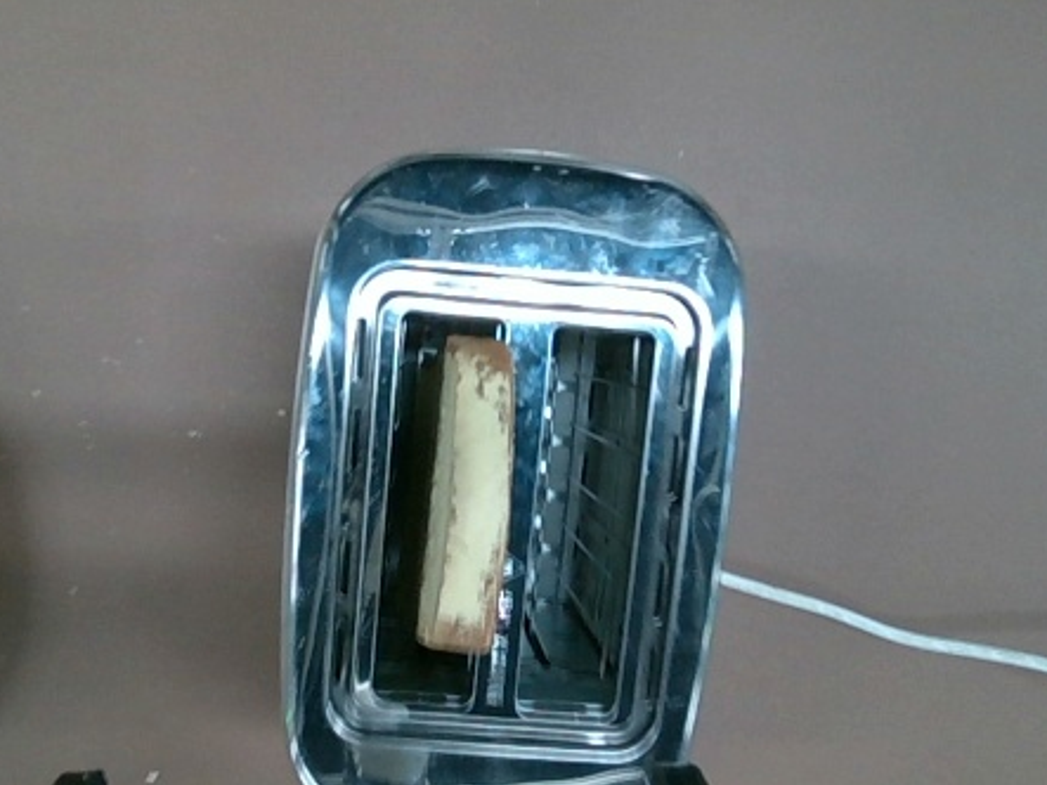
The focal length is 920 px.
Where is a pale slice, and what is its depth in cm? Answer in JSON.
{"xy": [466, 523], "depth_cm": 27.4}
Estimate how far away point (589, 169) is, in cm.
30.6
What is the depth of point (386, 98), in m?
0.470
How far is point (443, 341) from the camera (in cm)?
32.7
